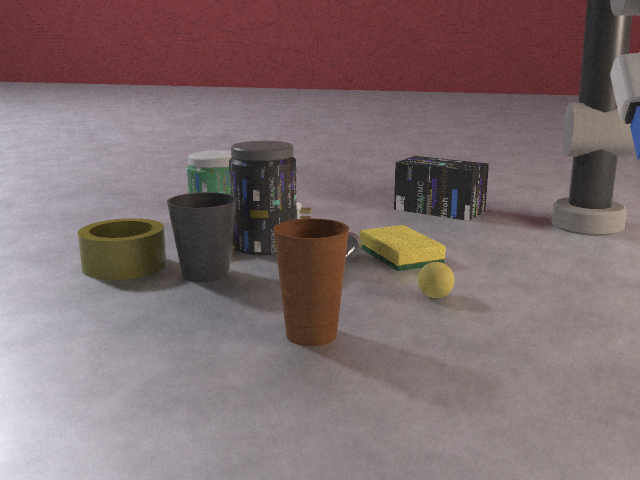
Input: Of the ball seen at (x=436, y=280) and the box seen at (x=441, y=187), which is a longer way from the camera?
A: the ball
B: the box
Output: B
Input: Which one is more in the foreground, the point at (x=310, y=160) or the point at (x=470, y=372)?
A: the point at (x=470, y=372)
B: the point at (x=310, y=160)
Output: A
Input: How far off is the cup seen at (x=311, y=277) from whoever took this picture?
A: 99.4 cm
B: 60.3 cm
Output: B
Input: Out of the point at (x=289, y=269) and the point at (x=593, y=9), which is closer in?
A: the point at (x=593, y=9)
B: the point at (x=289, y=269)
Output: B
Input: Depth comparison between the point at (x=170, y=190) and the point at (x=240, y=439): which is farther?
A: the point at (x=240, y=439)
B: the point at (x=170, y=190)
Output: B
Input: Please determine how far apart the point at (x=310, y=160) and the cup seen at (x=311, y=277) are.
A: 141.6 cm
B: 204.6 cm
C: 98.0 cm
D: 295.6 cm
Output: C
